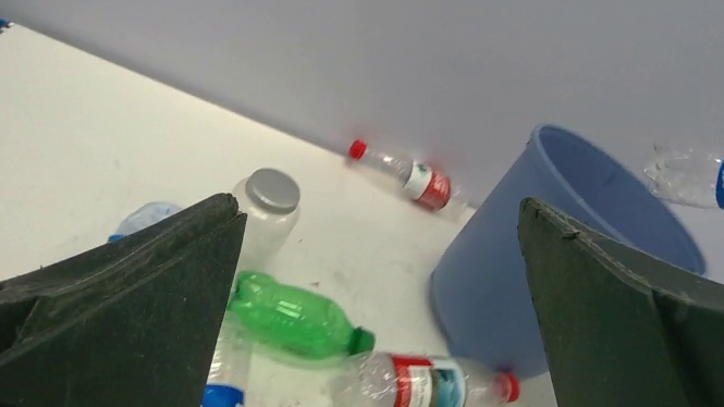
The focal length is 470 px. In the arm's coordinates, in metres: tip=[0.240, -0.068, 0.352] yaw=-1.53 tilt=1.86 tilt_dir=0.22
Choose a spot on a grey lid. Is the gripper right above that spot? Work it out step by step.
Grey lid: pixel (266, 205)
Going straight down, the gripper lands: below the picture
Offset right in the picture ≈ -0.003 m
Offset up in the picture ≈ 0.234 m
Picture right, in the arm's axes = (cos(yaw), sin(yaw)) = (cos(-1.53), sin(-1.53)) = (0.041, -0.999)
Picture up, in the arm's axes = (-sin(yaw), cos(yaw)) = (0.999, 0.041)
Move = offset right * picture right + offset up * picture up = -0.003 * (0.041, -0.999) + 0.234 * (0.999, 0.041) = (0.234, 0.013) m
Goal = tip + move = (0.240, -0.068) + (0.234, 0.013) = (0.474, -0.055) m
Length of the move = sqrt(0.234^2 + 0.013^2) = 0.234 m
Lined up (within 0.02 m)? 0.234 >= 0.02, so no
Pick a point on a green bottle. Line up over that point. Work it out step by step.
Green bottle: pixel (287, 319)
Going straight down, the gripper lands: below the picture
Offset right in the picture ≈ 0.066 m
Offset up in the picture ≈ 0.185 m
Picture right, in the arm's axes = (cos(yaw), sin(yaw)) = (cos(-1.53), sin(-1.53)) = (0.041, -0.999)
Picture up, in the arm's axes = (-sin(yaw), cos(yaw)) = (0.999, 0.041)
Move = offset right * picture right + offset up * picture up = 0.066 * (0.041, -0.999) + 0.185 * (0.999, 0.041) = (0.188, -0.058) m
Goal = tip + move = (0.240, -0.068) + (0.188, -0.058) = (0.428, -0.126) m
Length of the move = sqrt(0.188^2 + (-0.058)^2) = 0.197 m
Lined up already (within 0.02 m)? 0.197 >= 0.02, so no
